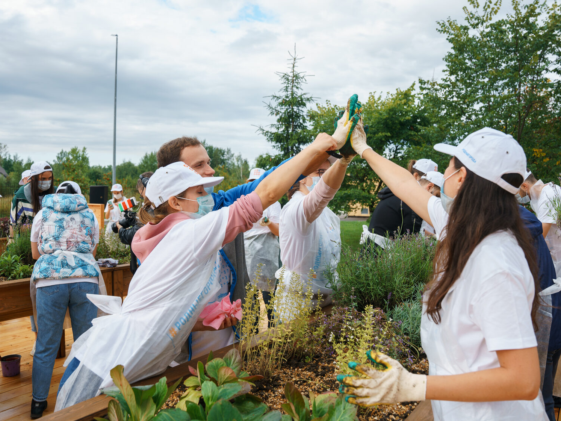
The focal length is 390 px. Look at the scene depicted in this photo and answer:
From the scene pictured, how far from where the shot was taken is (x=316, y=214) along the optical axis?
2.55 m

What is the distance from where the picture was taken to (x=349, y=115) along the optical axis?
6.73ft

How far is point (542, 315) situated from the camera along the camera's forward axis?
212cm

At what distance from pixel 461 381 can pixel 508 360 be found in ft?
0.43

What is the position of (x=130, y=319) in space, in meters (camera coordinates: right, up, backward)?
(-0.63, -0.46, -1.65)

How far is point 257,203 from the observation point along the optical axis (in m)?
1.59

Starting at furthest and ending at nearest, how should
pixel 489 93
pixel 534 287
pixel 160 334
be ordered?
pixel 489 93 > pixel 160 334 > pixel 534 287

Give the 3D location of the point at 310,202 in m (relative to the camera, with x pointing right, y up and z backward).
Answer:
(0.19, 0.05, -2.47)

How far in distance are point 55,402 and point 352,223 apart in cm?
1647

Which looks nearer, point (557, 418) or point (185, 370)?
point (185, 370)

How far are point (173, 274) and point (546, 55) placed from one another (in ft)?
28.8

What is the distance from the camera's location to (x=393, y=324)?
224cm

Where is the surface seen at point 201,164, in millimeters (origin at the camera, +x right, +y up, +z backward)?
(-447, 264, -2229)

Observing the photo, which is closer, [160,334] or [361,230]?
[160,334]

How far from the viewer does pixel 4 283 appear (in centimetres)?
357

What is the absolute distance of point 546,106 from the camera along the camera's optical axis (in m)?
7.57

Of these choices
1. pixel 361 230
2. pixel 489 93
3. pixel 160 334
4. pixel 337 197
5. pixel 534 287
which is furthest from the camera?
pixel 361 230

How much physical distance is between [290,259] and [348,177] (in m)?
8.32

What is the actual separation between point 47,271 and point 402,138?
9.44 m

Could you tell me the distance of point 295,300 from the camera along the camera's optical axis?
1980 mm

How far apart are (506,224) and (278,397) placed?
1.17m

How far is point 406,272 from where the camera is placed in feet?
8.94

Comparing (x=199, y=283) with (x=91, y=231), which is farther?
(x=91, y=231)
